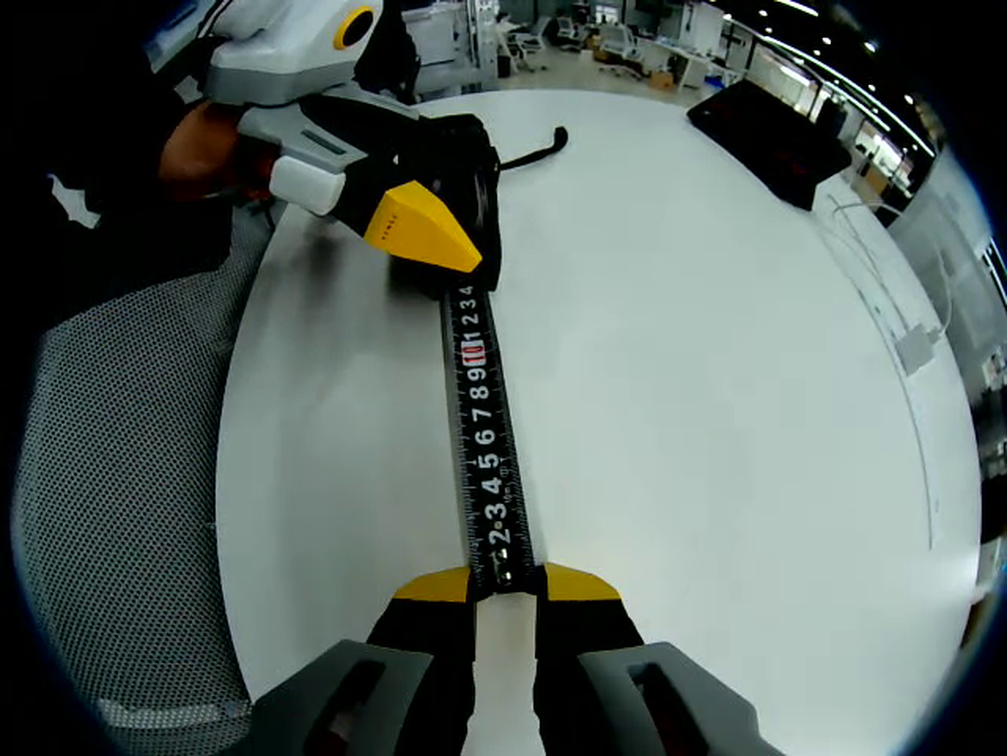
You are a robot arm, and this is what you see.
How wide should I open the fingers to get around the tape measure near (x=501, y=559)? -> 2.2 cm
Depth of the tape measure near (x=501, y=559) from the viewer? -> 10.6 cm
